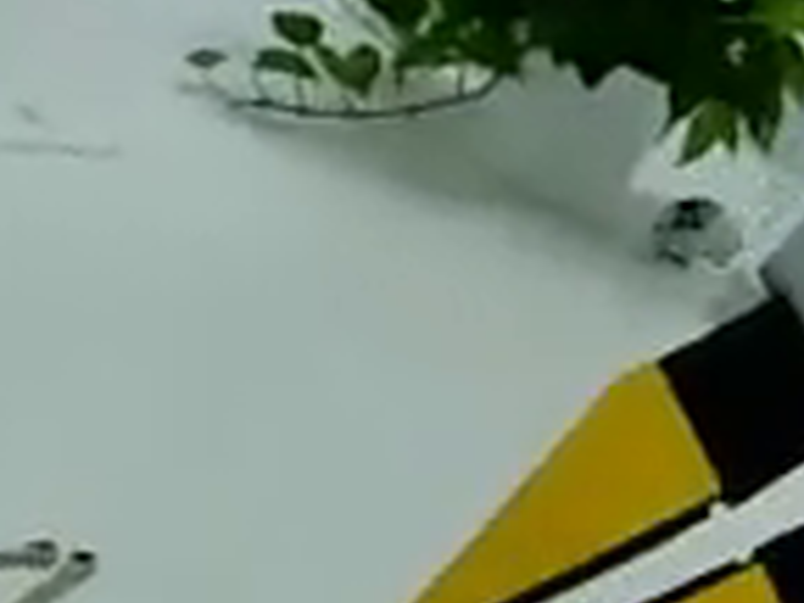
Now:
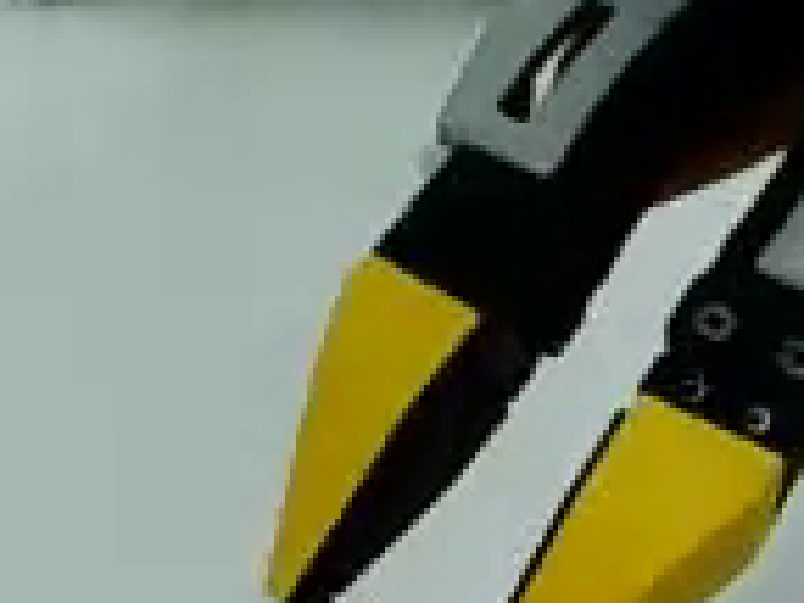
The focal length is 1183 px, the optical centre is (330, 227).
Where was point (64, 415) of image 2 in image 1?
[192, 530]
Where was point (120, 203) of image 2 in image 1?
[288, 343]
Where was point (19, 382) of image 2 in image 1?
[157, 482]
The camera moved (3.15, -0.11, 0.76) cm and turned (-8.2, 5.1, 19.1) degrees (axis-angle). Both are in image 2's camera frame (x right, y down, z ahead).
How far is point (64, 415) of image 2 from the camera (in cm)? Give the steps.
In image 1: (192, 530)
Lens distortion: too large to triangulate
Depth ≈ 34.2 cm
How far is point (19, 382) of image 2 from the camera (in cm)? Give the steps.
In image 1: (157, 482)
Lens distortion: too large to triangulate
Depth ≈ 35.5 cm
